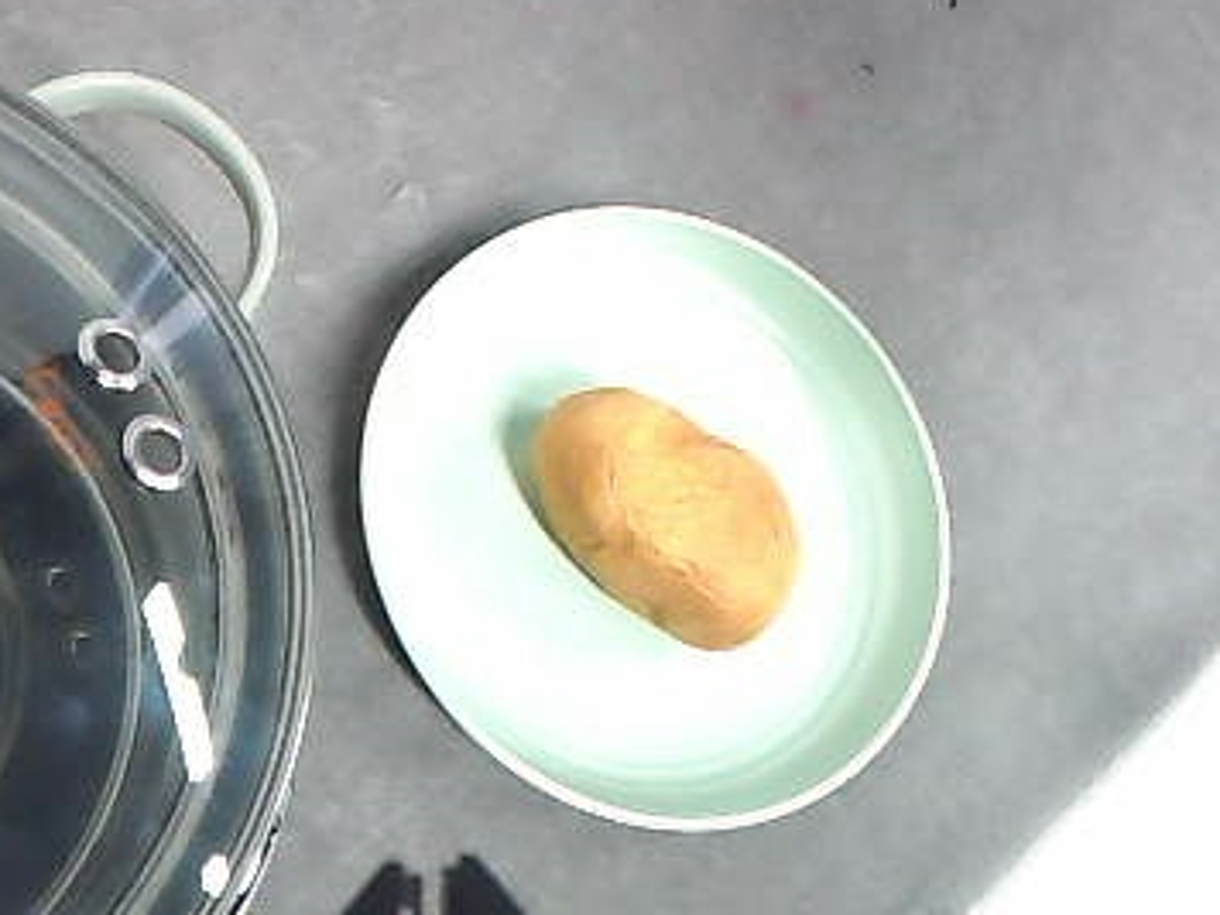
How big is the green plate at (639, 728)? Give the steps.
Real size ~ 20.2 cm
Opposite edges: (430, 293), (883, 746)
Apparent size = sqrt((883 - 430)**2 + (746 - 293)**2) = 641 px
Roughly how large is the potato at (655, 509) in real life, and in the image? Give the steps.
Real size ~ 8.9 cm
Opposite edges: (538, 435), (787, 593)
Apparent size = sqrt((787 - 538)**2 + (593 - 435)**2) = 295 px
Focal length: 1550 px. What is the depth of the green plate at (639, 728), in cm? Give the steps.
Distance from the camera = focal length * real size / apparent size = 1550 * 20.2 / 641 = 48.8 cm
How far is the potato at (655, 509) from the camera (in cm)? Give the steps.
Distance from the camera = focal length * real size / apparent size = 1550 * 8.9 / 295 = 46.8 cm
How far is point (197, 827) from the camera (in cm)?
31.7
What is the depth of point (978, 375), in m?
0.571
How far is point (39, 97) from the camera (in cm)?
35.1
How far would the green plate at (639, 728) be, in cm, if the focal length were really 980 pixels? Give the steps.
Distance from the camera = focal length * real size / apparent size = 980 * 20.2 / 641 = 30.9 cm
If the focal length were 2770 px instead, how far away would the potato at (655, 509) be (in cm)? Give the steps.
Distance from the camera = focal length * real size / apparent size = 2770 * 8.9 / 295 = 83.6 cm
